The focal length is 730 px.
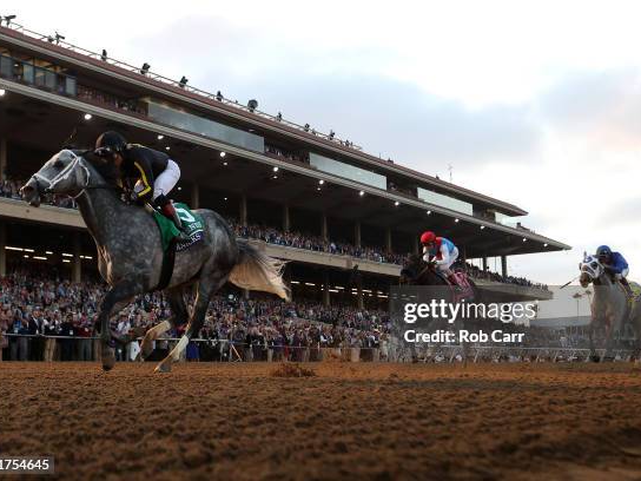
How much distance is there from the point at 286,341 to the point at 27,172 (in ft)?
55.2

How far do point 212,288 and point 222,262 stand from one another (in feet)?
1.33

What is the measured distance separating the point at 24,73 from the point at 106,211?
921 inches

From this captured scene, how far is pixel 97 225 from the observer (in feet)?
29.6

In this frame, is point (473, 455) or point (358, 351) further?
point (358, 351)

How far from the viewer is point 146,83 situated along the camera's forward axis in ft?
120

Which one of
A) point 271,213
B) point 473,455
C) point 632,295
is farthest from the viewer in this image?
point 271,213

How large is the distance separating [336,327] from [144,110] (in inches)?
570

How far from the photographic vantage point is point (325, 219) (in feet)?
166

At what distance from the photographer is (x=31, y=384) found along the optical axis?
766 cm

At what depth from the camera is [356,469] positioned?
2.93m

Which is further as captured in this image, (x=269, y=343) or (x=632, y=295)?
(x=269, y=343)

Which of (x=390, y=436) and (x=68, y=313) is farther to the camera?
(x=68, y=313)

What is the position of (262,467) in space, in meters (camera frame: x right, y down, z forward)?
(-0.24, 0.94, 3.02)

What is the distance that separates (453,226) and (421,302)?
43.6 meters

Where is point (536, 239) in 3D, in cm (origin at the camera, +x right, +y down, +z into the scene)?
(1962, -5, 6569)

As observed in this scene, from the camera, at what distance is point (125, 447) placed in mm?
3577

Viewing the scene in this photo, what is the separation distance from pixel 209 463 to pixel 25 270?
110 ft

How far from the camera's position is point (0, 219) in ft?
101

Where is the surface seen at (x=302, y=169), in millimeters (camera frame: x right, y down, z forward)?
(-1048, -4097, 41695)

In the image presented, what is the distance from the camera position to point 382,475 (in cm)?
285

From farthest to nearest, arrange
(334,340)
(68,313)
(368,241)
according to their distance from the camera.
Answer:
(368,241) > (334,340) > (68,313)

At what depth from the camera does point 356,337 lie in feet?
116
